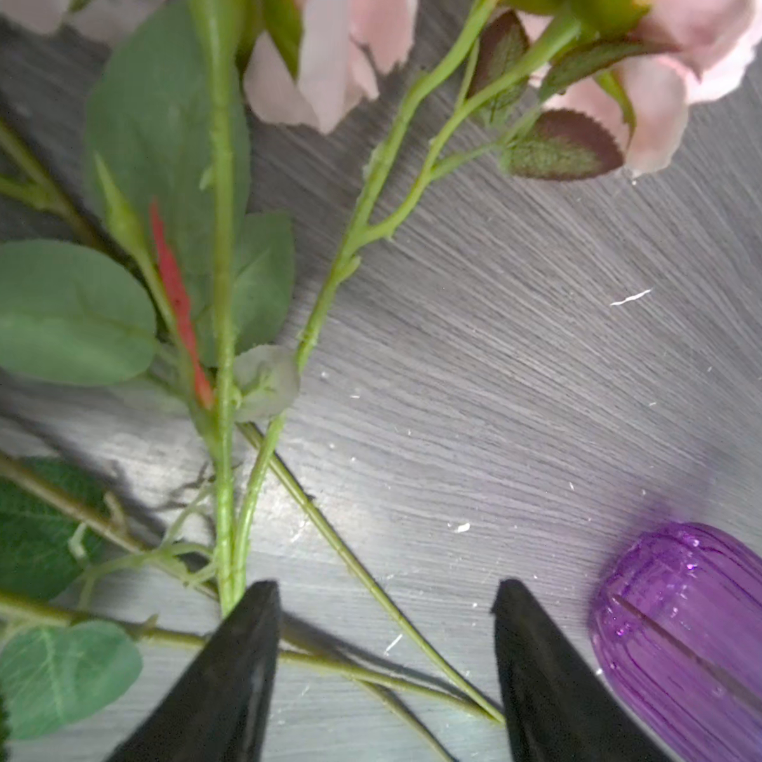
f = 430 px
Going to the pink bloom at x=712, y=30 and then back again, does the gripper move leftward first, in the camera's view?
No.

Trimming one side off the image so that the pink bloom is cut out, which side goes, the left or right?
Right.

